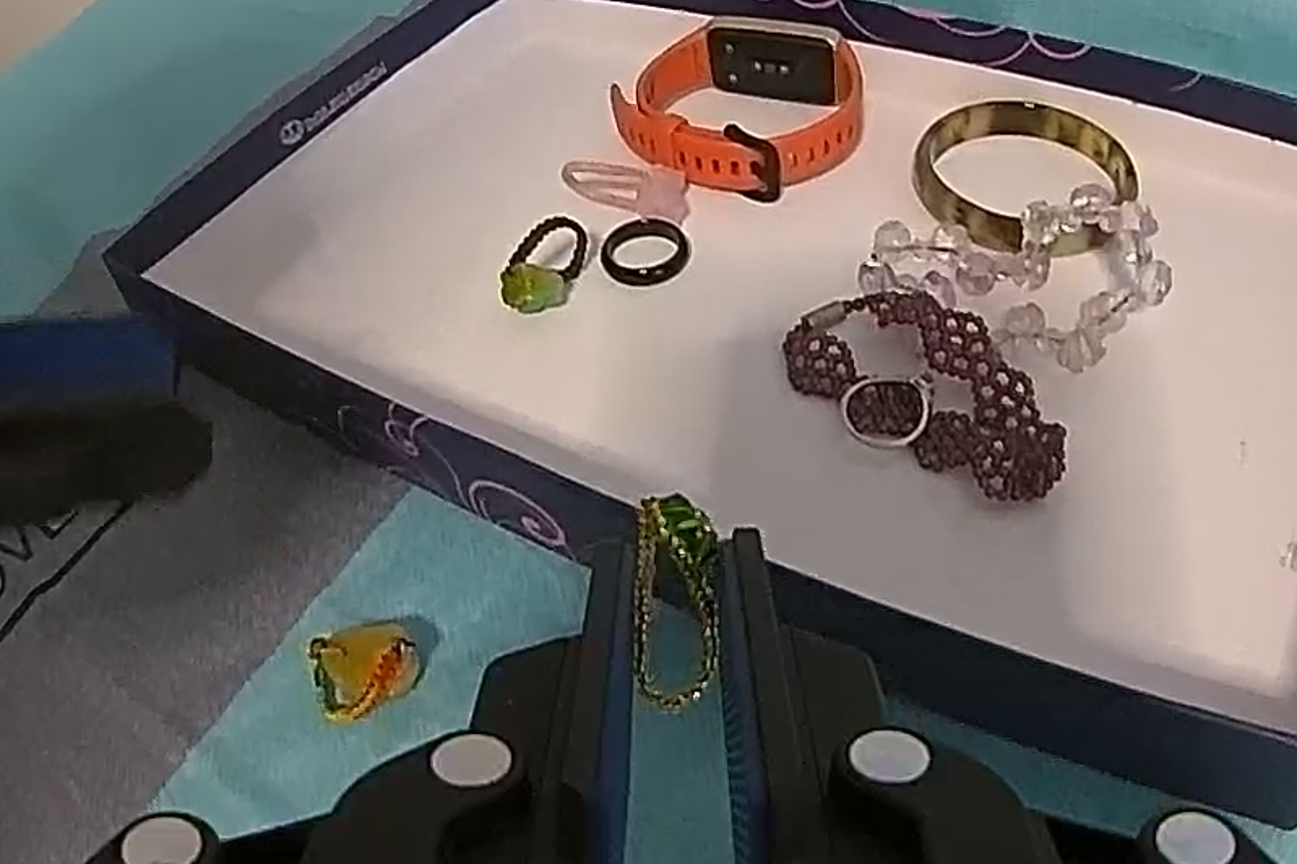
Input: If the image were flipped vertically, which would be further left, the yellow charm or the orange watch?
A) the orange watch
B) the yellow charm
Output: B) the yellow charm
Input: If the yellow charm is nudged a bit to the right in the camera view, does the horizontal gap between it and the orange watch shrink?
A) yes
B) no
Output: A) yes
